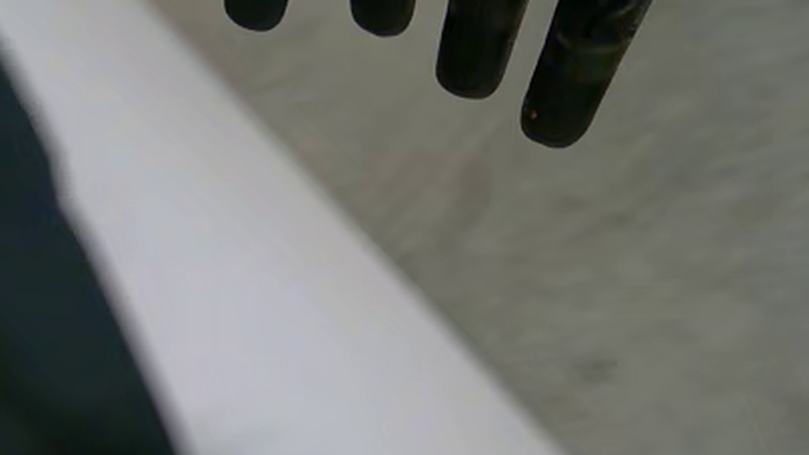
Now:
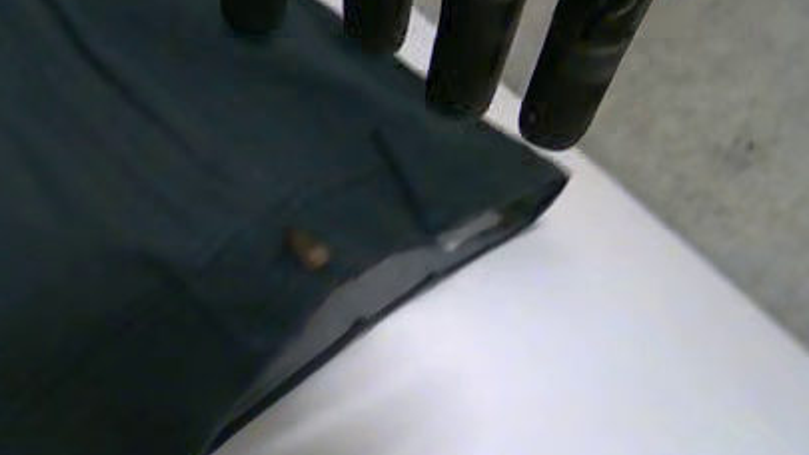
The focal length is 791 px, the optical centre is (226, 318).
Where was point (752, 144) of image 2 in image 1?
[603, 364]
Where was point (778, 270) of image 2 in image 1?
out of view
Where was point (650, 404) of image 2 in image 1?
out of view
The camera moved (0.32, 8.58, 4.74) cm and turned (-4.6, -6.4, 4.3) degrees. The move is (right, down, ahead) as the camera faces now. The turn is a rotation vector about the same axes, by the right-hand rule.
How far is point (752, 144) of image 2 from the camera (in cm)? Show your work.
Match in image 1: (603, 364)
Lens distortion: small
Without the rotation = (603, 364) rotated by (4.6, 6.4, -4.3) degrees = (718, 268)
Disparity in y = 268 − 144 = 124 px
Pixels from centre = 268 − 318 = -50 px
Depth = (focal length × move down − pixels from centre × move ahead) / disparity = (791 × 8.58 − (-50) × 4.74) / 124 = (6786.78 − (-237)) / 124 = 7023.78 / 124 = 56.6 cm
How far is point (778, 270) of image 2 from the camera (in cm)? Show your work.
Match in image 1: out of view, so can't triangulate
Depth by eye ≈ 56.6 cm
